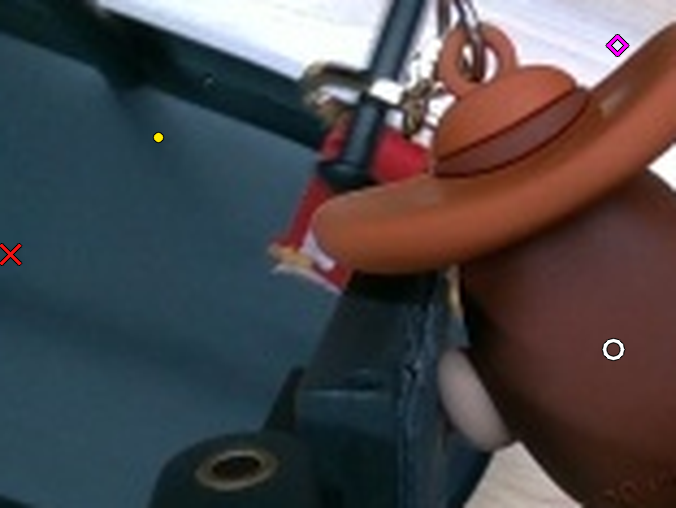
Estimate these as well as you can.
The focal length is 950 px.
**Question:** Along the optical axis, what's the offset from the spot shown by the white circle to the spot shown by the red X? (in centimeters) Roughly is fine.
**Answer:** 23 centimeters

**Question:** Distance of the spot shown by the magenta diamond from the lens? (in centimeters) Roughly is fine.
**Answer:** 31 centimeters

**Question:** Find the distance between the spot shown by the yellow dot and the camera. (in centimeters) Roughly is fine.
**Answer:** 31 centimeters

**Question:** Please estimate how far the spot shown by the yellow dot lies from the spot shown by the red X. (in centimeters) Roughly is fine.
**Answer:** 6 centimeters

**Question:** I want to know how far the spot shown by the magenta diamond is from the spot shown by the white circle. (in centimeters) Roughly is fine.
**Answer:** 25 centimeters

